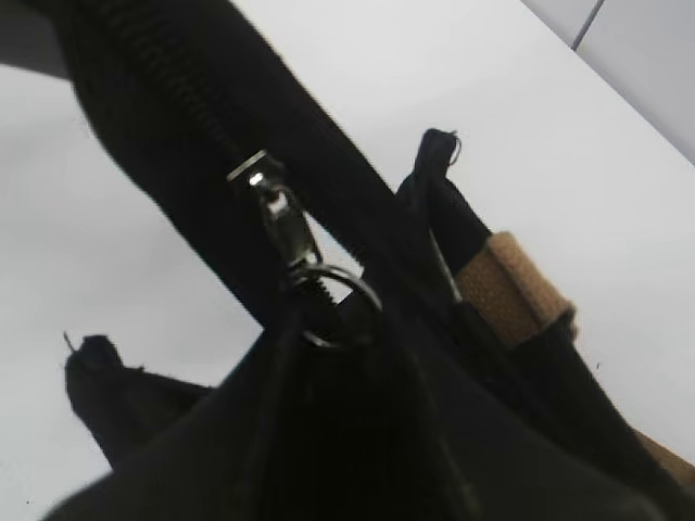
estimated depth of the spot at pixel <14, 392>: 29.5 cm
the spot at pixel <568, 115> camera distance: 37.7 cm
distance the spot at pixel <516, 227> to the spot at pixel <19, 402>: 30.6 cm
